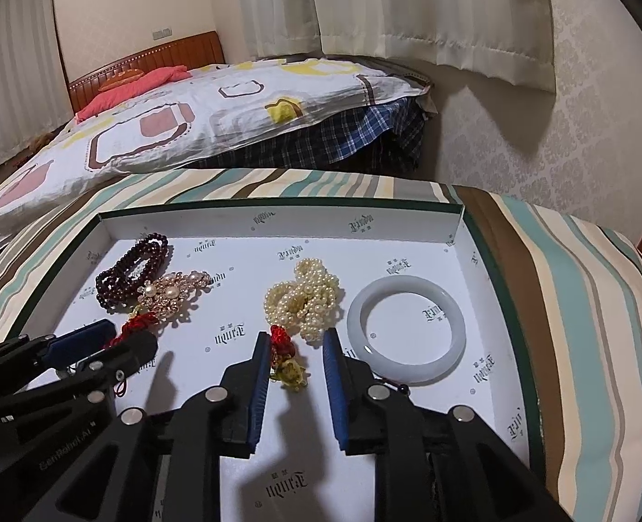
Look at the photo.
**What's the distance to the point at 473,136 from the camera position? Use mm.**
658 millimetres

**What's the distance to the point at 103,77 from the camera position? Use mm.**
1408 millimetres

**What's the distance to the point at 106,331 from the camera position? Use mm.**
137 millimetres

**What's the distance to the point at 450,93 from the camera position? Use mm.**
639 millimetres

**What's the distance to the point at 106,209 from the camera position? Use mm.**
289 millimetres

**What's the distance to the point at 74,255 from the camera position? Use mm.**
183 millimetres

